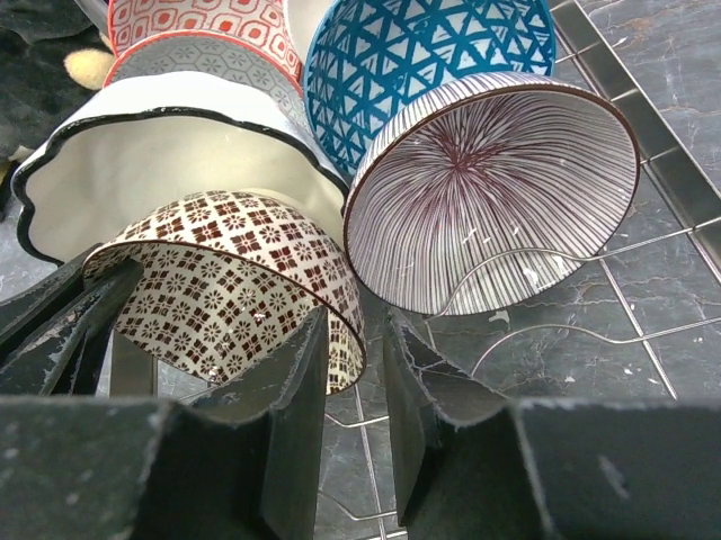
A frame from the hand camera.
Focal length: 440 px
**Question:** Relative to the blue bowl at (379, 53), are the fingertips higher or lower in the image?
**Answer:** lower

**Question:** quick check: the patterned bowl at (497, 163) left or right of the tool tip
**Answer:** right

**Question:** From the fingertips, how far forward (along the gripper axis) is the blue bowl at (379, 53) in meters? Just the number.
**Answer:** 0.159

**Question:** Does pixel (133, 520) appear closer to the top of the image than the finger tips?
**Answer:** no

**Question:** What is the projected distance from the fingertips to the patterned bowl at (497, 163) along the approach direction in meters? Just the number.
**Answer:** 0.086

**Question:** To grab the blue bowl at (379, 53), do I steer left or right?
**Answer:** right

